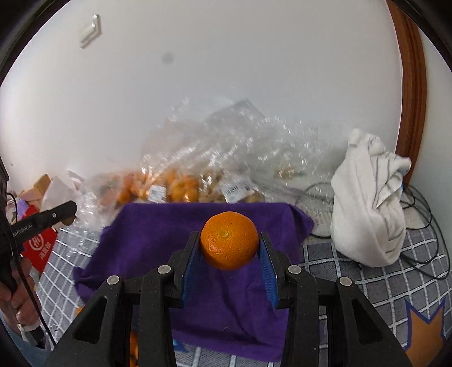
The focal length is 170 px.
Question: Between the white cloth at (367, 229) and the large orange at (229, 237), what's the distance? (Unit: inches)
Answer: around 6.9 inches

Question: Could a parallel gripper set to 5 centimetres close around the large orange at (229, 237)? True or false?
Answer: true

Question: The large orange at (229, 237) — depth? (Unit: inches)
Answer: around 4.1 inches

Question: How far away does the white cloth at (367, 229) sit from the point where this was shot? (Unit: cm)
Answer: around 15.7 centimetres

